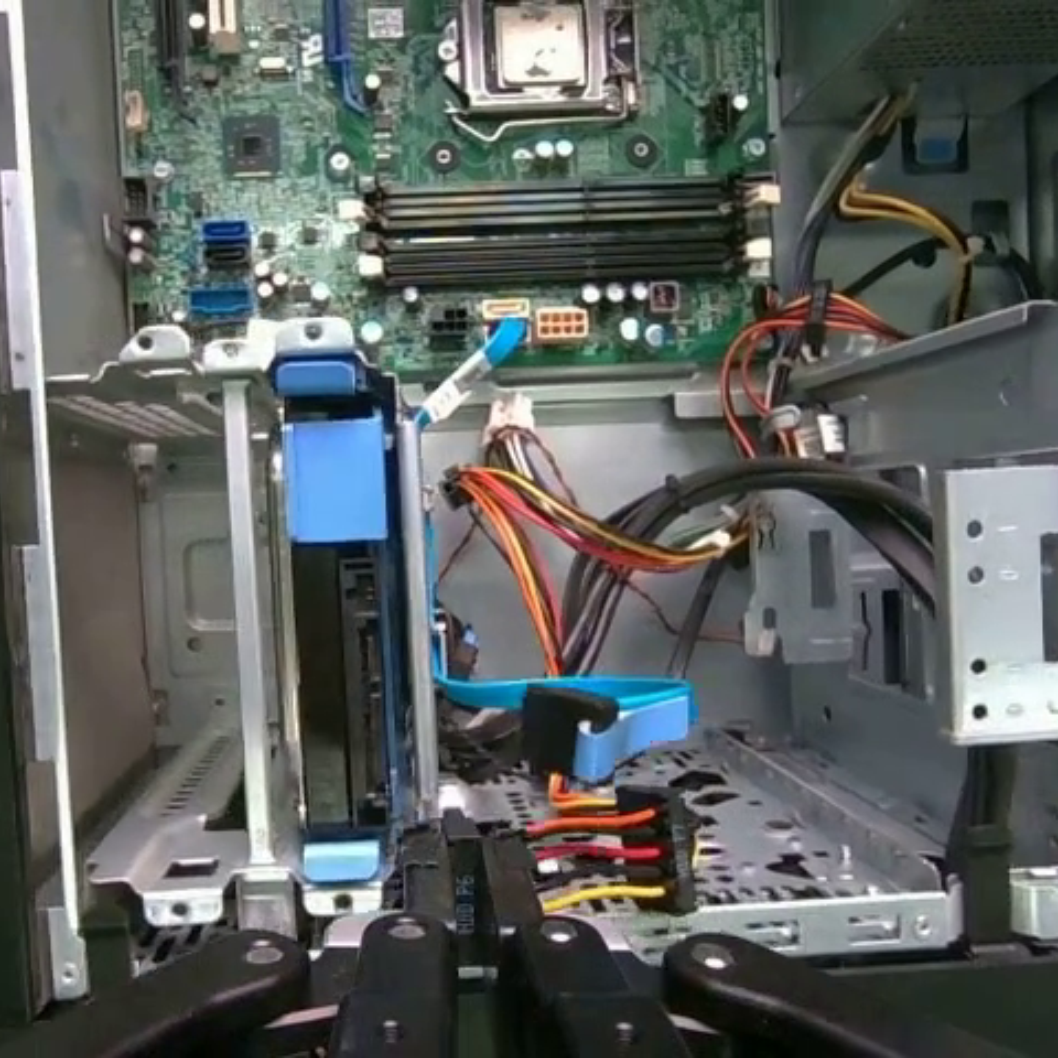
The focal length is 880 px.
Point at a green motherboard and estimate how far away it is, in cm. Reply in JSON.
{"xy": [318, 122], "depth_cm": 33.0}
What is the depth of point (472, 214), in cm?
32.7
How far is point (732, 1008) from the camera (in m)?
0.101
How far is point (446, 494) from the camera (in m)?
0.329
